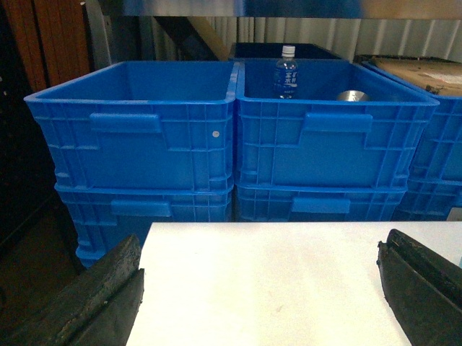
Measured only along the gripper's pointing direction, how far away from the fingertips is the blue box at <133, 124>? 0.327 m
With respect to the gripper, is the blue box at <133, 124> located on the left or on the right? left
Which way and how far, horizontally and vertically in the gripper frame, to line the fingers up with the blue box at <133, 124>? 0.154 m left / 0.074 m down
